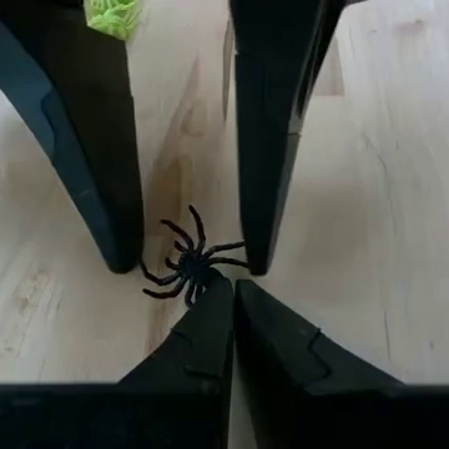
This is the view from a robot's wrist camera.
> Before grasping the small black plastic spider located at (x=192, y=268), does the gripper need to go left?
Yes
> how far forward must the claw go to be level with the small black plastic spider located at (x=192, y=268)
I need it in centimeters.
0.8
